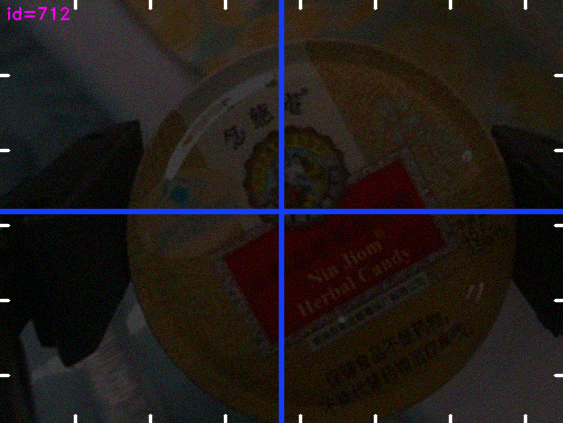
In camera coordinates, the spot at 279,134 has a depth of 0.07 m.
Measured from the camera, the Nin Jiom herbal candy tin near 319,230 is 0.07 m away.
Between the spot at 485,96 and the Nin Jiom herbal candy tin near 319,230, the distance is 0.24 m.
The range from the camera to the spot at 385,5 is 0.28 m.
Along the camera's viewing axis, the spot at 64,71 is 0.16 m out.
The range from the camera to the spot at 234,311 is 0.07 m.
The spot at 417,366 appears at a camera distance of 0.08 m.
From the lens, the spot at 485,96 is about 0.27 m away.
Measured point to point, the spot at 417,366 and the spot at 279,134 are 0.04 m apart.
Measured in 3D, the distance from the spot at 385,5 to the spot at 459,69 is 0.06 m.
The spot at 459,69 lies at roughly 0.27 m from the camera.
